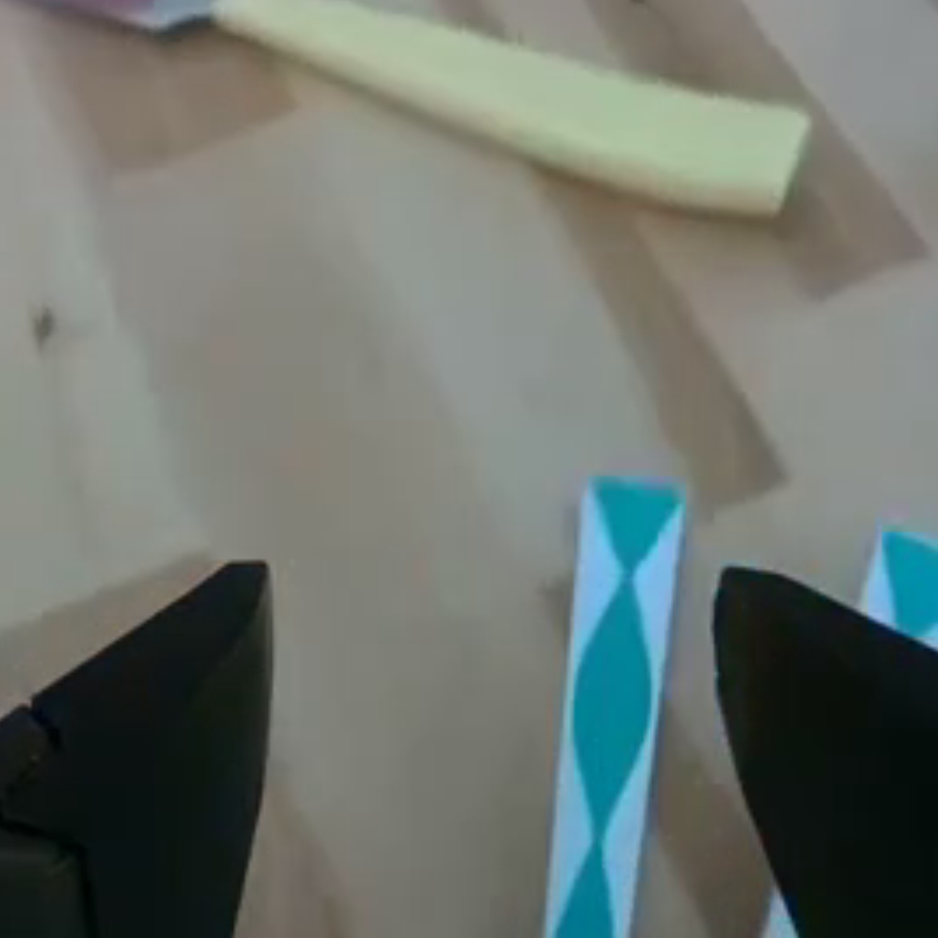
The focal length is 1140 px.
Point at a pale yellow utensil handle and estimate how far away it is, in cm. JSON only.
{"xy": [694, 148], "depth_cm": 19.1}
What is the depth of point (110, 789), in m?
0.06
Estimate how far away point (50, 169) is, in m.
0.20
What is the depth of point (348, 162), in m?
0.20
